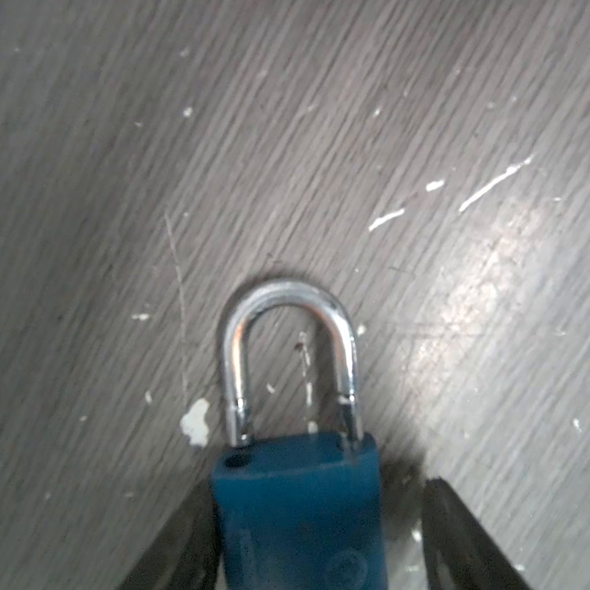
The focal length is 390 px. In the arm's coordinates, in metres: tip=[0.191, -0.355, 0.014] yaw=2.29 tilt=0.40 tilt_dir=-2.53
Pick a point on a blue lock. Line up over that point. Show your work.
Blue lock: pixel (299, 530)
Going straight down, the gripper lands at: (315, 508)
Offset right in the image ≈ -0.004 m
Offset up in the image ≈ 0.002 m
Image right, in the arm's axes = (cos(yaw), sin(yaw)) = (cos(2.29), sin(2.29)) = (-0.659, 0.752)
Image up, in the arm's axes = (-sin(yaw), cos(yaw)) = (-0.752, -0.659)
Move = offset right * image right + offset up * image up = -0.004 * (-0.659, 0.752) + 0.002 * (-0.752, -0.659) = (0.001, -0.004) m
Target = tip + move = (0.191, -0.355) + (0.001, -0.004) = (0.192, -0.359) m
Length of the move = sqrt(0.001^2 + (-0.004)^2) = 0.004 m
Lined up to begin with (within 0.02 m)? 0.004 < 0.02, so yes
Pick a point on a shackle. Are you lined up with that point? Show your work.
Shackle: pixel (290, 336)
Going straight down, the gripper lands at: (315, 508)
Offset right in the image ≈ -0.006 m
Offset up in the image ≈ 0.039 m
Image right, in the arm's axes = (cos(yaw), sin(yaw)) = (cos(2.29), sin(2.29)) = (-0.659, 0.752)
Image up, in the arm's axes = (-sin(yaw), cos(yaw)) = (-0.752, -0.659)
Move = offset right * image right + offset up * image up = -0.006 * (-0.659, 0.752) + 0.039 * (-0.752, -0.659) = (-0.025, -0.030) m
Target = tip + move = (0.191, -0.355) + (-0.025, -0.030) = (0.166, -0.385) m
Length of the move = sqrt((-0.025)^2 + (-0.030)^2) = 0.039 m
Lined up (within 0.02 m)? 0.039 >= 0.02, so no
